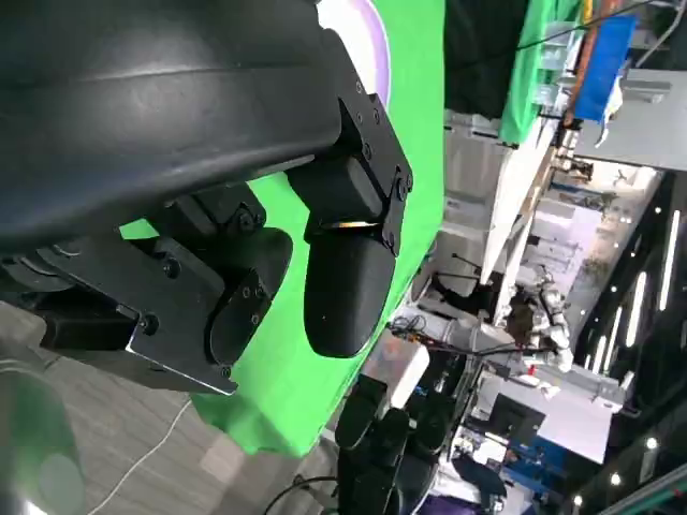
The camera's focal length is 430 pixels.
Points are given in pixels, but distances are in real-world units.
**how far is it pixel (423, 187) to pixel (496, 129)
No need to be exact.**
501 millimeters.

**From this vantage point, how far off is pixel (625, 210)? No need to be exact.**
4941 millimeters.

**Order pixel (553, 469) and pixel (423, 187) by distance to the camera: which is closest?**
Pixel (423, 187).

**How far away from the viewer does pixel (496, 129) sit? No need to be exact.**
1155 millimeters.

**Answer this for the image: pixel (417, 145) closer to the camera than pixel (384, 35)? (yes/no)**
No.

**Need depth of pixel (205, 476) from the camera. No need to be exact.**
1836 millimeters.

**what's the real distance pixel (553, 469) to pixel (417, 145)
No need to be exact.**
5764 millimeters.

